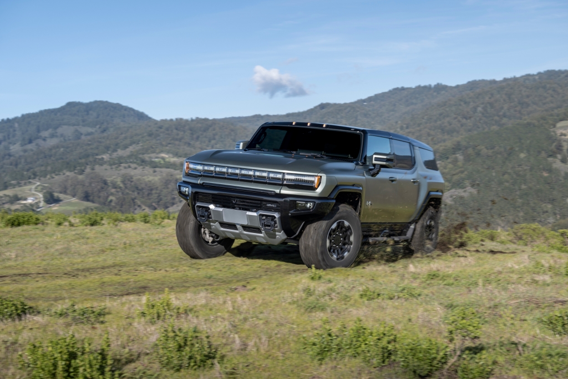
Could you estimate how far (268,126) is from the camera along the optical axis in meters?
9.21

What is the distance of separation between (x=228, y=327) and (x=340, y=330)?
1.01m

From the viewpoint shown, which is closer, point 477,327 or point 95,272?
point 477,327

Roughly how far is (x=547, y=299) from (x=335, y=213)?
2691 mm

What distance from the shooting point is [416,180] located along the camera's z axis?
9.28 metres

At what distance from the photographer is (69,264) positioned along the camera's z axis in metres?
8.25

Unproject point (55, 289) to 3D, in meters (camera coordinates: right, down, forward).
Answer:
(-2.67, 1.18, 6.39)

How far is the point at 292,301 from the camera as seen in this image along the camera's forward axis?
5785mm

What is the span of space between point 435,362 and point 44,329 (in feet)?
10.8

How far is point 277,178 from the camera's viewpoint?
6.97 meters

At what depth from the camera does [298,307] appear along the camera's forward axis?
5.62 meters

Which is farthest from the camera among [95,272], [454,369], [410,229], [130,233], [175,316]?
[130,233]

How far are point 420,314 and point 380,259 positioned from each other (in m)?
3.51

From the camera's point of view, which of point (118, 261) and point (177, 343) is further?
point (118, 261)

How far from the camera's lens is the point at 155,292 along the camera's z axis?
20.3 feet

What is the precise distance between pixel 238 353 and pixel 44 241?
747cm

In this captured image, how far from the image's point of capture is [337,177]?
7156 mm

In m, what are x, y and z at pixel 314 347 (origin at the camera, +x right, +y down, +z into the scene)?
(0.25, 1.29, 4.45)

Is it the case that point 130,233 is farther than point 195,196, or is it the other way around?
point 130,233

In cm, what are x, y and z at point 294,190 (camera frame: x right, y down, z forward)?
(14, 1, 690)

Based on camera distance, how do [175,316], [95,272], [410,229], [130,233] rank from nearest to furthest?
[175,316] → [95,272] → [410,229] → [130,233]

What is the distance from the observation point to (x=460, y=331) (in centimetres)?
476

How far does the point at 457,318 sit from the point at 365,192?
122 inches
